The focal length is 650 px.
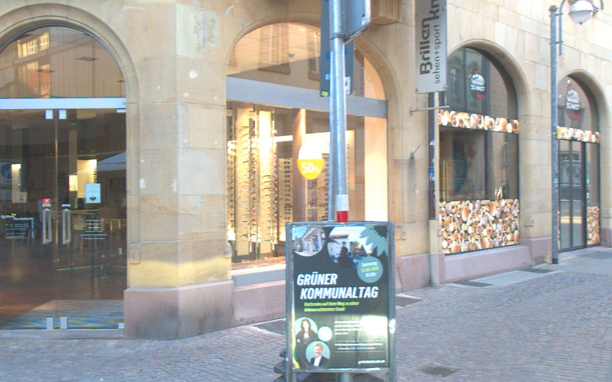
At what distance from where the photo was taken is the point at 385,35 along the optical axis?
29.3ft

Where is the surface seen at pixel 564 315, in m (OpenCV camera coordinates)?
(2.93, 1.35, 7.56)

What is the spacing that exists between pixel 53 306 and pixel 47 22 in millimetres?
3424

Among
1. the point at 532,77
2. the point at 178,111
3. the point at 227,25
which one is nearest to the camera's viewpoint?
the point at 178,111

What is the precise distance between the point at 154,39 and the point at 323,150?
330 cm

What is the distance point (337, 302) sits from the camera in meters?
4.06

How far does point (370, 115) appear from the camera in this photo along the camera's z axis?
9.01 m

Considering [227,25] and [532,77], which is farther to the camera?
[532,77]

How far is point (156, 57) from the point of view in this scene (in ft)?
20.9

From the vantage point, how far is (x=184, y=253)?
21.2ft

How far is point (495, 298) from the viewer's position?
28.7 ft

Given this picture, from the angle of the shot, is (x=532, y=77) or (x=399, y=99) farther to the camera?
(x=532, y=77)

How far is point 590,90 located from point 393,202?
27.5 ft

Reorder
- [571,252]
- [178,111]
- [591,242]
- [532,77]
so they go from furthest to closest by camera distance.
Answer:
[591,242] → [571,252] → [532,77] → [178,111]

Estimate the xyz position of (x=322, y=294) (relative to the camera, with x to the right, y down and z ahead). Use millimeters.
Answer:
(99, 615, 4073)

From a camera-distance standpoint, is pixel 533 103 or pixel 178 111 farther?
pixel 533 103

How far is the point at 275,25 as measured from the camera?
7.91m

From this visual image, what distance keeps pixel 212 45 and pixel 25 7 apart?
6.11 ft

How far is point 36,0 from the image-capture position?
20.8ft

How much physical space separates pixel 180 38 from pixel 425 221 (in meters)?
4.74

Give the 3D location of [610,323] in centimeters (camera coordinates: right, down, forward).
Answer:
(327, 136, 717)

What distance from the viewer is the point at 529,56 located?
1212cm

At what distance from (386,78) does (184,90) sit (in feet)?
11.9
